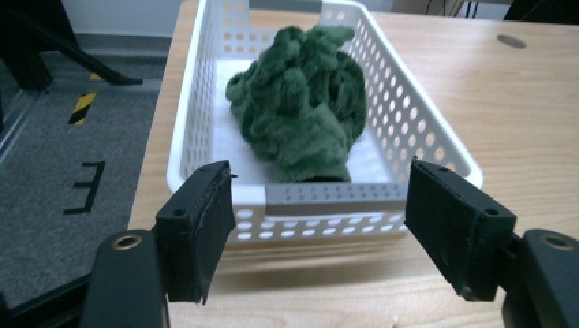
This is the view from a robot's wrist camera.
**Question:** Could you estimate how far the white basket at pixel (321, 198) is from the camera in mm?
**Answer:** Around 145 millimeters.

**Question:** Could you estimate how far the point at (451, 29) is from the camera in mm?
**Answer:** Around 506 millimeters.

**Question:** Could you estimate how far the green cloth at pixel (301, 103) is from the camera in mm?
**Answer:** Around 199 millimeters.

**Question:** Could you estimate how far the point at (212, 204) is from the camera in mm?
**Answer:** Around 81 millimeters.

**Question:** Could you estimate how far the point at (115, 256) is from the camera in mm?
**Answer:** Around 61 millimeters.

